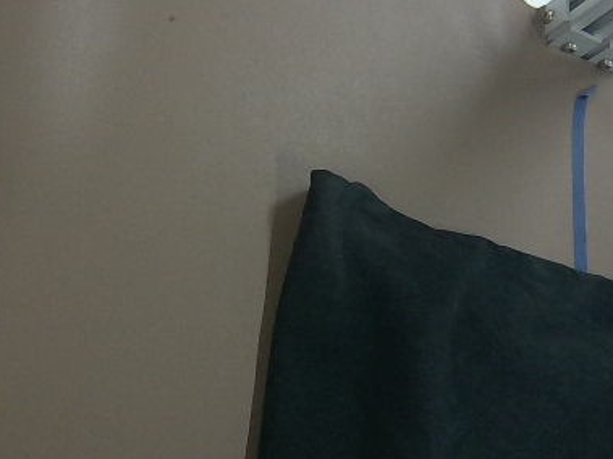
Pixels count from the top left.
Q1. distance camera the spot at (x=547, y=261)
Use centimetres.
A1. 45.7 centimetres

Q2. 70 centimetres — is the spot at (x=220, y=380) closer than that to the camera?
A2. yes

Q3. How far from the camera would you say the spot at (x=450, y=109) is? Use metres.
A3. 0.465 metres

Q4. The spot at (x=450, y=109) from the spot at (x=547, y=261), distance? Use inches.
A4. 4.2 inches

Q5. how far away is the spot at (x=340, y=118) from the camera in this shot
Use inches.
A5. 16.8 inches

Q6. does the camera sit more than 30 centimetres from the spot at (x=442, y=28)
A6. yes

